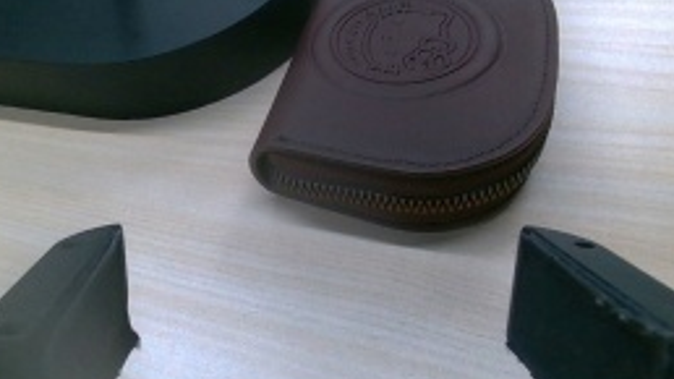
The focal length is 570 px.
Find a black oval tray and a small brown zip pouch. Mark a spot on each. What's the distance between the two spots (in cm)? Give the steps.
Black oval tray: pixel (108, 14), depth ≈ 27.6 cm
Small brown zip pouch: pixel (401, 139), depth ≈ 16.3 cm
Gap in the image plane ≈ 14.0 cm
Depth gap = 27.6 - 16.3 = 11.3 cm
Total distance = sqrt(gap in the image plane^2 + depth gap^2) = sqrt(14.0^2 + 11.3^2) = 18.0 cm
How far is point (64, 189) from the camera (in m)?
0.217
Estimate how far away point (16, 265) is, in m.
0.200
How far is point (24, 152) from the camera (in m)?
0.233
